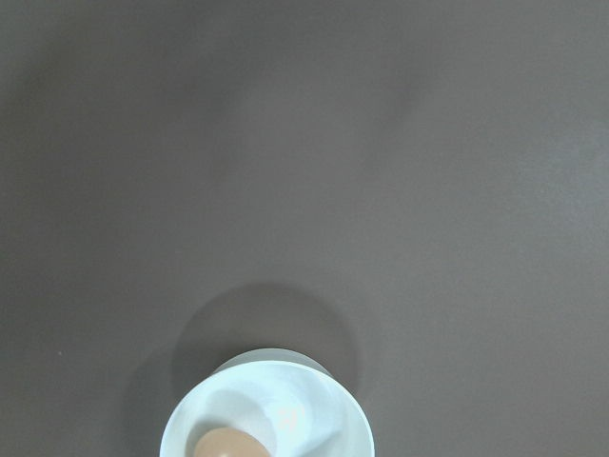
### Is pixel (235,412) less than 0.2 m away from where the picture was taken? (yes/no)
No

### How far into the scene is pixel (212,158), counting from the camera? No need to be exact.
0.27 m

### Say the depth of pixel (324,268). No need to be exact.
0.28 m

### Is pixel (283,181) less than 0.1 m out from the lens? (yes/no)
No

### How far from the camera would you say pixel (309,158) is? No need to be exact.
0.27 m

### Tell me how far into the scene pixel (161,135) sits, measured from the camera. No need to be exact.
0.26 m

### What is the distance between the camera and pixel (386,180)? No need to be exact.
0.27 m

